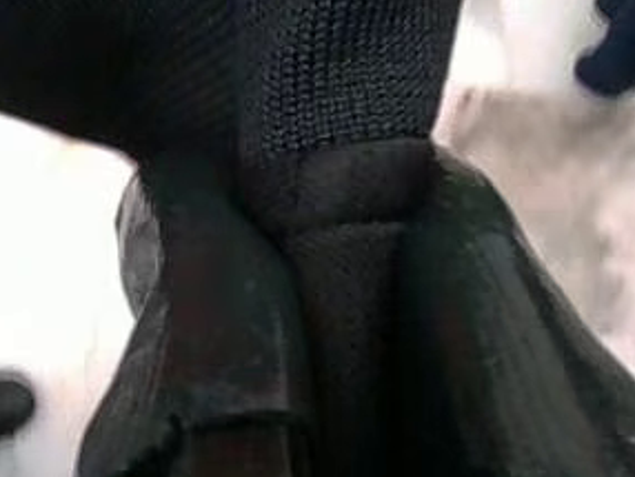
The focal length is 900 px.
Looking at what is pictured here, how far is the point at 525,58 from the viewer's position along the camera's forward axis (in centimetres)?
110.5

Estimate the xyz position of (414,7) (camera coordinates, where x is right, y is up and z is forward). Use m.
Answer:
(0.008, 0.020, 0.081)

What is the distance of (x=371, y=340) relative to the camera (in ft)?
0.237

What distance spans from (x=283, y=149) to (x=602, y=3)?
3.098 feet

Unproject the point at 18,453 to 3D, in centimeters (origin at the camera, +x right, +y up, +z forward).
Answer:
(-27.7, -20.0, 80.8)

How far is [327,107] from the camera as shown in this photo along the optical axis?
8.0 centimetres

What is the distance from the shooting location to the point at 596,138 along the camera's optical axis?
1.063 m

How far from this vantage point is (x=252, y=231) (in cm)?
7.9

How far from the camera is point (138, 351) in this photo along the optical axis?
0.068 metres

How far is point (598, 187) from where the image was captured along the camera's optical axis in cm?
103.0

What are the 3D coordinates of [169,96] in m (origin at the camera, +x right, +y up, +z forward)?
(-0.016, 0.016, 0.099)

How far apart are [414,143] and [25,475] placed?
803mm

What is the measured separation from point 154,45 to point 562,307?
0.176 ft

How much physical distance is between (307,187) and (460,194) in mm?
13

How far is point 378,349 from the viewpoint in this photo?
7.2 cm

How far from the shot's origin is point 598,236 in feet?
3.283

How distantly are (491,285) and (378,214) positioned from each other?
0.013 metres
